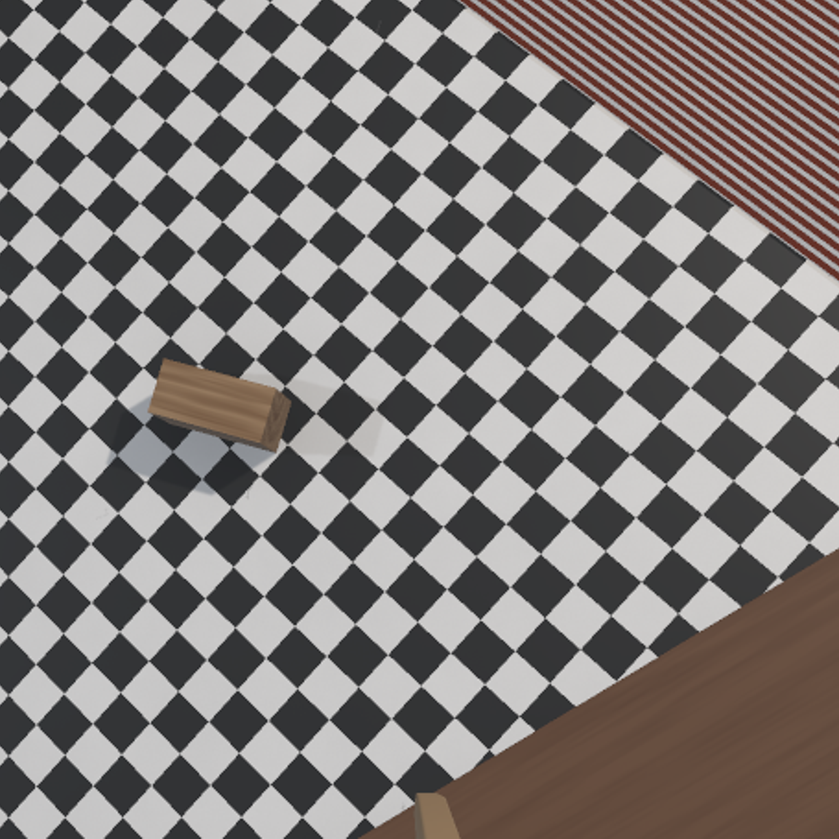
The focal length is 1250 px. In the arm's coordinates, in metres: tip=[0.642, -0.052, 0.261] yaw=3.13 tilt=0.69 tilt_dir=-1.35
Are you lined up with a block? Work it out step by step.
Block: at (220, 404)
Spot straight below the gripper: (408, 676)
Error right in the picture ≈ -0.059 m
Error up in the picture ≈ 0.087 m
Picture right, in the arm's axes = (cos(yaw), sin(yaw)) = (cos(3.13), sin(3.13)) = (-1.000, 0.012)
Picture up, in the arm's axes = (-sin(yaw), cos(yaw)) = (-0.012, -1.000)
Move = error right * picture right + error up * picture up = -0.059 * (-1.000, 0.012) + 0.087 * (-0.012, -1.000) = (0.058, -0.088) m
New position = tip + move = (0.642, -0.052) + (0.058, -0.088) = (0.700, -0.140) m
Length of the move = sqrt(0.058^2 + (-0.088)^2) = 0.105 m
Lined up (within 0.02 m)? 0.105 >= 0.02, so no
